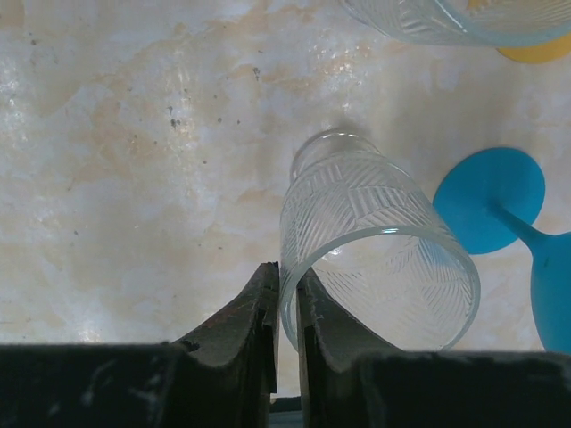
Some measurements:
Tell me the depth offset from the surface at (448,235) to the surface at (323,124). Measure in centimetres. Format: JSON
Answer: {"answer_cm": 9.3}
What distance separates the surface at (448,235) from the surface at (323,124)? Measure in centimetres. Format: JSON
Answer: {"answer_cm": 11.4}
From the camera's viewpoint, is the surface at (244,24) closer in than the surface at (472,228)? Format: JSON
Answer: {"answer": true}
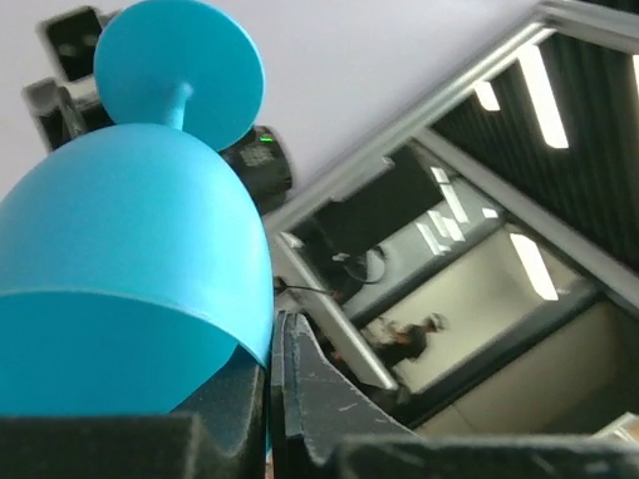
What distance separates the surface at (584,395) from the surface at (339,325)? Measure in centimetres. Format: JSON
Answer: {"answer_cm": 336.3}
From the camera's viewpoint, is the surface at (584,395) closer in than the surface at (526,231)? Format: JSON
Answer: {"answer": true}
